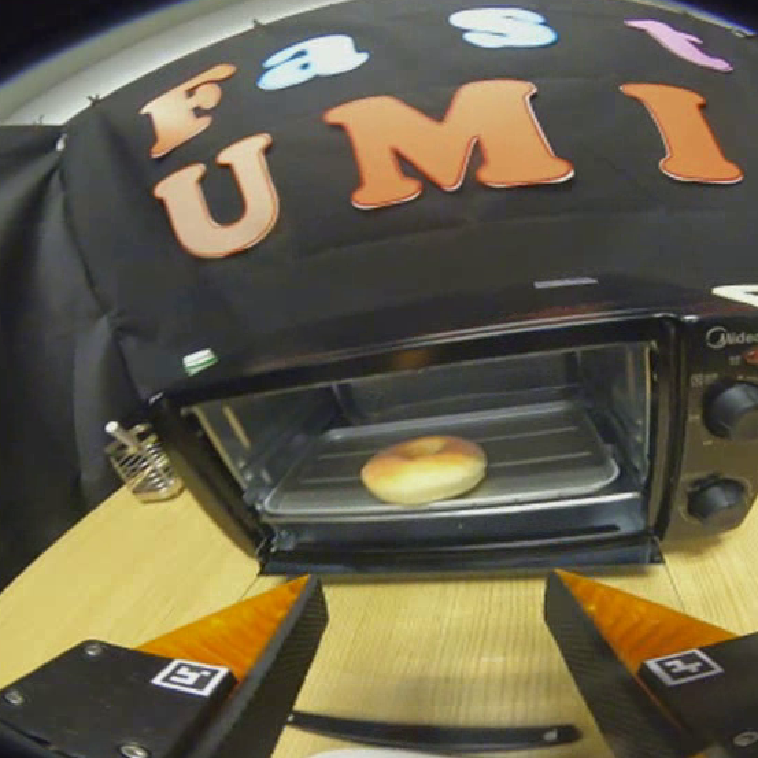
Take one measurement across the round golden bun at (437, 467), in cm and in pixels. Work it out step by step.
True size ≈ 7.8 cm
Edge pixels: (364, 486), (486, 455)
Apparent size = √((486 - 364)² + (486 - 455)²) = 126 px
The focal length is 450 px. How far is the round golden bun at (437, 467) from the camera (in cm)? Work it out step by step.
Distance = focal length × true size / apparent size = 450 × 7.8 / 126 = 27.9 cm
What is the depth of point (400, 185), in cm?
60.0
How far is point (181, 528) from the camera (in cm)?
48.3
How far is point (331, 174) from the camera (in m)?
0.600
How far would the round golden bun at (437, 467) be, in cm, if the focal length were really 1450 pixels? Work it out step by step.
Distance = focal length × true size / apparent size = 1450 × 7.8 / 126 = 89.8 cm
